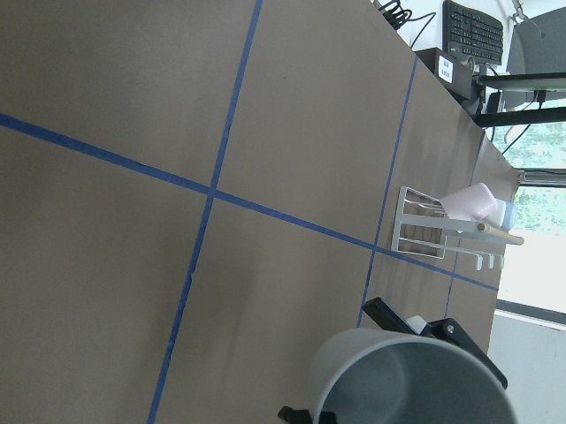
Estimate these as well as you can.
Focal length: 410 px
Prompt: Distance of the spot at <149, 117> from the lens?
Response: 43.6 centimetres

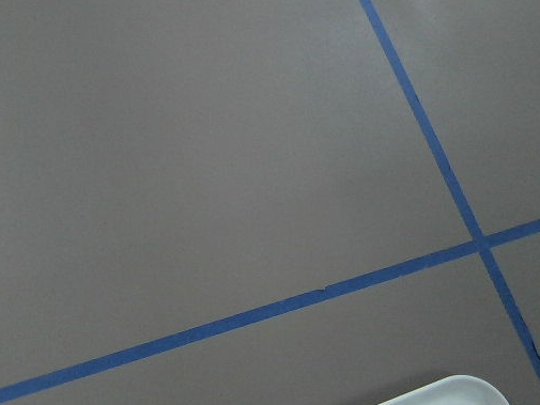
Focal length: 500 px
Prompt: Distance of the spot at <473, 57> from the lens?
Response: 46.4 centimetres

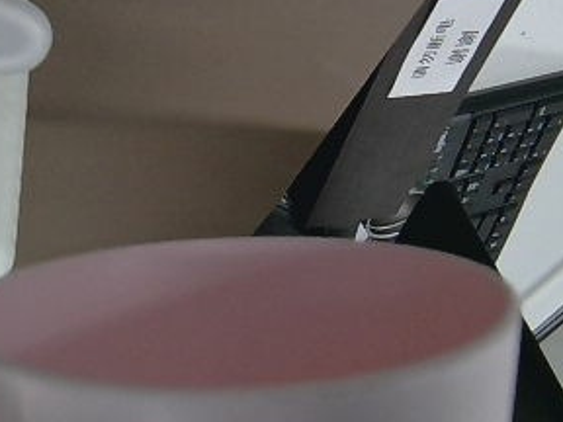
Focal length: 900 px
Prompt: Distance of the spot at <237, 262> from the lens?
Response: 14.1 centimetres

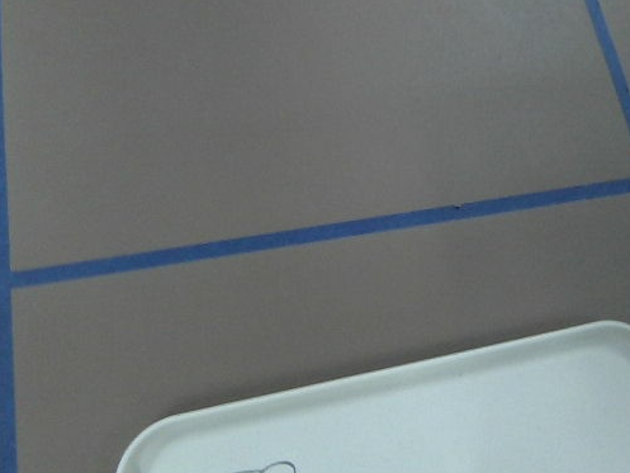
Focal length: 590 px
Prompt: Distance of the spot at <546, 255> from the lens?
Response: 35.5 centimetres

